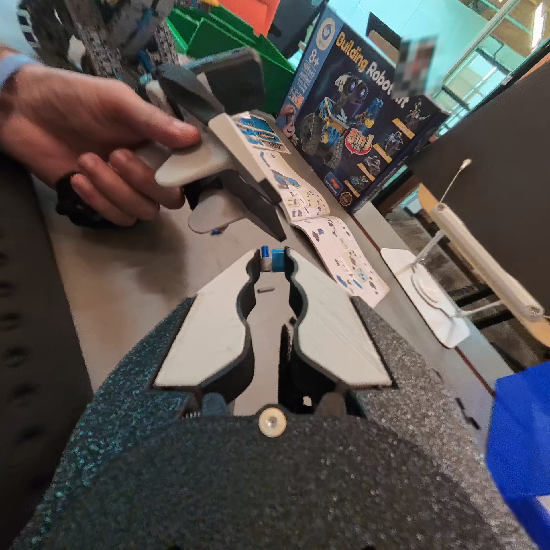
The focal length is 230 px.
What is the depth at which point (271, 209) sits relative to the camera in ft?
0.573

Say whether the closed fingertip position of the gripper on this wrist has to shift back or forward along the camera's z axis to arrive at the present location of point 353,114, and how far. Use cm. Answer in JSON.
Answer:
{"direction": "forward", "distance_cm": 30.3}

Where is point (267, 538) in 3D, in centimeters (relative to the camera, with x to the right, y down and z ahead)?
(-0.1, 4.3, 3.7)

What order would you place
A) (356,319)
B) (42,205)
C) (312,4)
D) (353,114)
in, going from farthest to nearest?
1. (312,4)
2. (353,114)
3. (42,205)
4. (356,319)

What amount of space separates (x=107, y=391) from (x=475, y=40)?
175.42 inches

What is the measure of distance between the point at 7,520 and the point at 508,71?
571.7 cm

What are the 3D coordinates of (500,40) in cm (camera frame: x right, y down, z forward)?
(318.4, -331.3, 326.5)

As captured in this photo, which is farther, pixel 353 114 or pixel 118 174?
pixel 353 114

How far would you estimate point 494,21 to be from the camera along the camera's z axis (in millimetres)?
2545

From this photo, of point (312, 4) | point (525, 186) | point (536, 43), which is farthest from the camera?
point (536, 43)

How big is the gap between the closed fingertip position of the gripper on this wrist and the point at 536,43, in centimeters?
567.6

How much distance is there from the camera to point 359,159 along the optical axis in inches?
18.49

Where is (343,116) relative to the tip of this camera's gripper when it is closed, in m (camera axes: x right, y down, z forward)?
(0.141, -0.307, 0.317)

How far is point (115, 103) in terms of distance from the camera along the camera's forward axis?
0.149m

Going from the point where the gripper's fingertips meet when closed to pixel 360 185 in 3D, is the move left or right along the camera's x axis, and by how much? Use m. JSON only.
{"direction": "right", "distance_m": 0.180}

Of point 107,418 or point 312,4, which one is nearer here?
point 107,418

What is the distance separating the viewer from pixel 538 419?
0.302 m

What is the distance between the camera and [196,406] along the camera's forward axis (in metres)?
0.062

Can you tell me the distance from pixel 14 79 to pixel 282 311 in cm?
26.4

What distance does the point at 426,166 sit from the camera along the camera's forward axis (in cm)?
42.2

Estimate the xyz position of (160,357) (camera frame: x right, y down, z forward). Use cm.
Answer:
(-3.5, 2.5, 7.1)

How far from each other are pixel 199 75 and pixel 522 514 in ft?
1.714

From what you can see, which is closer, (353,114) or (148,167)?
(148,167)

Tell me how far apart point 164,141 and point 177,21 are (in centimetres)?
62.4

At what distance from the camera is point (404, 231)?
9.838ft

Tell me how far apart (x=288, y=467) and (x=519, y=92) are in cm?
60.0

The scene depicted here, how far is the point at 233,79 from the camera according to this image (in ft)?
0.681
